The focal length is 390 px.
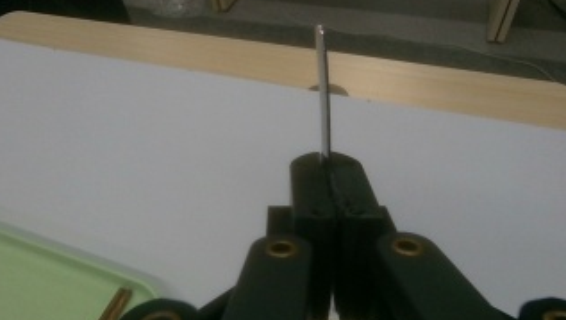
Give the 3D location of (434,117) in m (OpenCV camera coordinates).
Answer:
(0.138, -0.039, 0.351)

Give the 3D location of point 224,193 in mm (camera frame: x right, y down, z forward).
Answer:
(-48, 28, 321)

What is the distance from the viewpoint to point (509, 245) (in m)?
0.264

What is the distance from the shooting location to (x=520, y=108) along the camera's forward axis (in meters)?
0.376

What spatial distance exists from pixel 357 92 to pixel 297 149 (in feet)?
0.369

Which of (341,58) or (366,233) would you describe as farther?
(341,58)

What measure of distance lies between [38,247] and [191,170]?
0.129m

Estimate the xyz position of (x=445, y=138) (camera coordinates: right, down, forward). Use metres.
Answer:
(0.140, -0.019, 0.333)

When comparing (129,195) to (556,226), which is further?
(129,195)

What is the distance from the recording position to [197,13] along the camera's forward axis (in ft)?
5.740

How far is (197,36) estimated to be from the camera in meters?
0.526

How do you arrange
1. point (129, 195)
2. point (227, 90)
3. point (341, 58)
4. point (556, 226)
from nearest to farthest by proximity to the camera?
point (556, 226) < point (129, 195) < point (227, 90) < point (341, 58)

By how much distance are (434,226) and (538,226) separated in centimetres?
7.1

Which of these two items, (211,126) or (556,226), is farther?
(211,126)

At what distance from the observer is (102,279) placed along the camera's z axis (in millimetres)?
278

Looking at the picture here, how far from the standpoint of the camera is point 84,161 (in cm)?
36.3

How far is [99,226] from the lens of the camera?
1.029ft

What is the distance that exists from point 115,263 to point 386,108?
0.267 m

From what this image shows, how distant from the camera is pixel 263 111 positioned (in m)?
0.381

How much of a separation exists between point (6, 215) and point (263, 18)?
4.898ft

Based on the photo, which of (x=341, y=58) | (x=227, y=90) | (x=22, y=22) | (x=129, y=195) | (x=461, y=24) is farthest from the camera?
(x=461, y=24)

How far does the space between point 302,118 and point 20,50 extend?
1.352 ft

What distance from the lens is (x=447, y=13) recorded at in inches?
61.95
